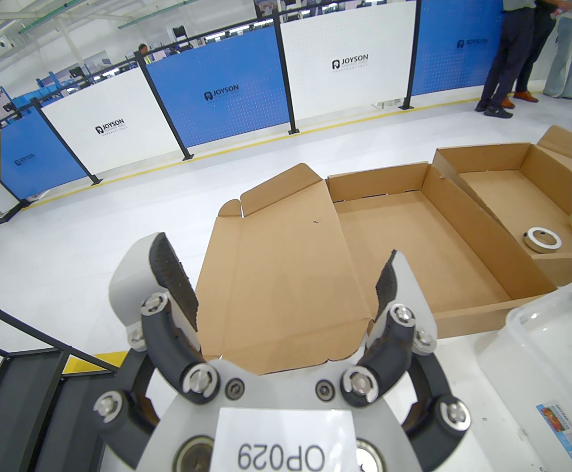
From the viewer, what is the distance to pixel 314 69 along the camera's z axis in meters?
2.273

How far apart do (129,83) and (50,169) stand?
1664 millimetres

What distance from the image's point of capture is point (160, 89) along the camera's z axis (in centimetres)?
233.1

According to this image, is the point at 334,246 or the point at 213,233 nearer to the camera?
the point at 334,246

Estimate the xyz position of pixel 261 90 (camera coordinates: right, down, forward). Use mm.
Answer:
(-177, -1747, 2447)

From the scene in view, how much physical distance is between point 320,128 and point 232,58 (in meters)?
1.231

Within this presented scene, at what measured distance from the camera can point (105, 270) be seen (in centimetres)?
154.4

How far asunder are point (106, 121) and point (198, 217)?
198.4 cm

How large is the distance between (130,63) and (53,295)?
2.400 meters

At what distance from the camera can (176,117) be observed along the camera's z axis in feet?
8.391

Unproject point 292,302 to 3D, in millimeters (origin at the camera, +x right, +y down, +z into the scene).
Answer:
(21, 84, 288)

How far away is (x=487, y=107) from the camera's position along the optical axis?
82.22 inches

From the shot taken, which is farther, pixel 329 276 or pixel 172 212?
pixel 172 212

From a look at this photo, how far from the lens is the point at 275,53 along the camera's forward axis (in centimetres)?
219.9

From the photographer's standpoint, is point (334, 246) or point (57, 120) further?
point (57, 120)

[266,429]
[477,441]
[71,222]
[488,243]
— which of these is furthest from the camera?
[71,222]

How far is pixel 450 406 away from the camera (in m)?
0.060

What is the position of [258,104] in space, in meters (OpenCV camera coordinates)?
(-0.222, -1.650, 2.551)

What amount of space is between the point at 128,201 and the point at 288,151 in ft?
5.966

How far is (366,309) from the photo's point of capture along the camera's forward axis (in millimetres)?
236

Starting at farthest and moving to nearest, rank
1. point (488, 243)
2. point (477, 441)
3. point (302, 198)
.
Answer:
1. point (302, 198)
2. point (488, 243)
3. point (477, 441)

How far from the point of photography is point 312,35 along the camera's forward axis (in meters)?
2.057

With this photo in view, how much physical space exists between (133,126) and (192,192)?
1389 millimetres
